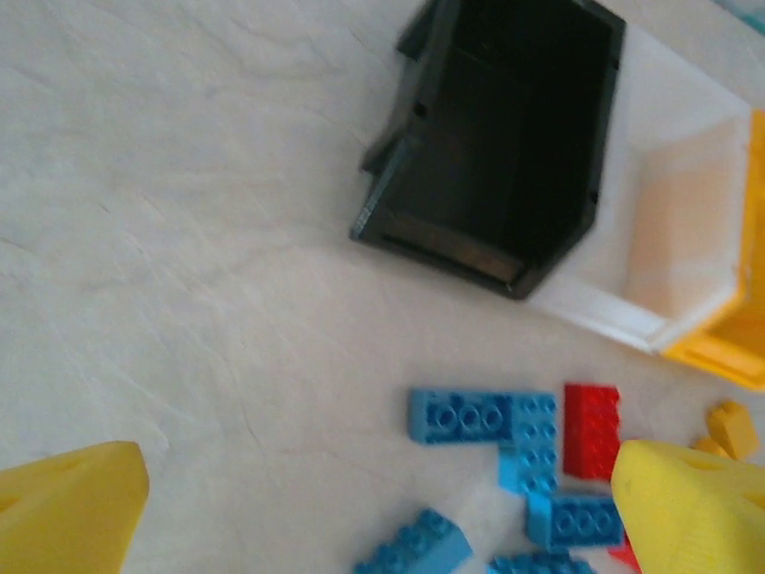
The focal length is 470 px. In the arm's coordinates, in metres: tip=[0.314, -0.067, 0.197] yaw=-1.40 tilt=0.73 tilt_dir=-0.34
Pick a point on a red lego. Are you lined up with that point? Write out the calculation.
Red lego: pixel (591, 425)
Spot straight below the gripper: (247, 404)
Offset right in the image ~ 0.225 m
Offset up in the image ~ -0.021 m
Image right, in the arm's axes = (cos(yaw), sin(yaw)) = (cos(-1.40), sin(-1.40)) = (0.170, -0.985)
Image up, in the arm's axes = (-sin(yaw), cos(yaw)) = (0.985, 0.170)
Move = offset right * image right + offset up * image up = 0.225 * (0.170, -0.985) + (-0.021) * (0.985, 0.170) = (0.018, -0.225) m
Target = tip + move = (0.314, -0.067) + (0.018, -0.225) = (0.332, -0.292) m
Length of the move = sqrt(0.018**2 + (-0.225)**2) = 0.226 m
Lined up (within 0.02 m)? 0.226 >= 0.02, so no
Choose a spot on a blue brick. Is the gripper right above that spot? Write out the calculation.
Blue brick: pixel (527, 469)
Spot straight below the gripper: (247, 404)
Offset right in the image ~ 0.171 m
Offset up in the image ~ -0.046 m
Image right, in the arm's axes = (cos(yaw), sin(yaw)) = (cos(-1.40), sin(-1.40)) = (0.170, -0.985)
Image up, in the arm's axes = (-sin(yaw), cos(yaw)) = (0.985, 0.170)
Move = offset right * image right + offset up * image up = 0.171 * (0.170, -0.985) + (-0.046) * (0.985, 0.170) = (-0.016, -0.176) m
Target = tip + move = (0.314, -0.067) + (-0.016, -0.176) = (0.298, -0.243) m
Length of the move = sqrt((-0.016)**2 + (-0.176)**2) = 0.177 m
Lined up (within 0.02 m)? 0.177 >= 0.02, so no
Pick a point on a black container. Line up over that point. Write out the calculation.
Black container: pixel (484, 164)
Spot straight below the gripper: (247, 404)
Offset right in the image ~ 0.154 m
Offset up in the image ~ 0.158 m
Image right, in the arm's axes = (cos(yaw), sin(yaw)) = (cos(-1.40), sin(-1.40)) = (0.170, -0.985)
Image up, in the arm's axes = (-sin(yaw), cos(yaw)) = (0.985, 0.170)
Move = offset right * image right + offset up * image up = 0.154 * (0.170, -0.985) + 0.158 * (0.985, 0.170) = (0.182, -0.125) m
Target = tip + move = (0.314, -0.067) + (0.182, -0.125) = (0.496, -0.192) m
Length of the move = sqrt(0.182**2 + (-0.125)**2) = 0.221 m
Lined up to begin with (within 0.02 m)? 0.221 >= 0.02, so no
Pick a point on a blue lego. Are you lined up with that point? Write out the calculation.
Blue lego: pixel (562, 520)
Spot straight below the gripper: (247, 404)
Offset right in the image ~ 0.198 m
Offset up in the image ~ -0.081 m
Image right, in the arm's axes = (cos(yaw), sin(yaw)) = (cos(-1.40), sin(-1.40)) = (0.170, -0.985)
Image up, in the arm's axes = (-sin(yaw), cos(yaw)) = (0.985, 0.170)
Move = offset right * image right + offset up * image up = 0.198 * (0.170, -0.985) + (-0.081) * (0.985, 0.170) = (-0.046, -0.209) m
Target = tip + move = (0.314, -0.067) + (-0.046, -0.209) = (0.268, -0.276) m
Length of the move = sqrt((-0.046)**2 + (-0.209)**2) = 0.214 m
Lined up (within 0.02 m)? 0.214 >= 0.02, so no
